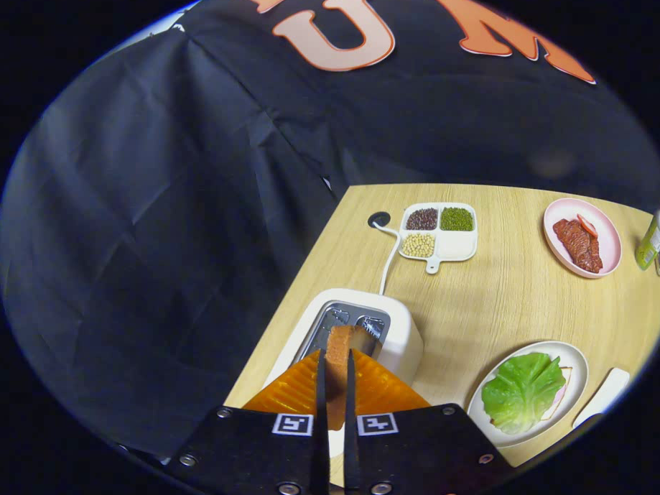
nearer to lens (the white toaster at (398, 335) / the divided white dish at (460, 246)):
white toaster
closer to camera (the spot at pixel (319, 280) vs the spot at pixel (317, 312)):
spot at pixel (317, 312)
lens-to-spot at pixel (230, 95) distance (centimeters):
61
depth excess of the spot at pixel (221, 118) over the spot at pixel (402, 93) (centimeters):
16
the spot at pixel (444, 132) depth from viewpoint (centimeters):
51
sensor-to-spot at pixel (347, 278) distance (centimeters):
48
the white toaster at (398, 335) to the divided white dish at (460, 246) straight line (centimeters):
29
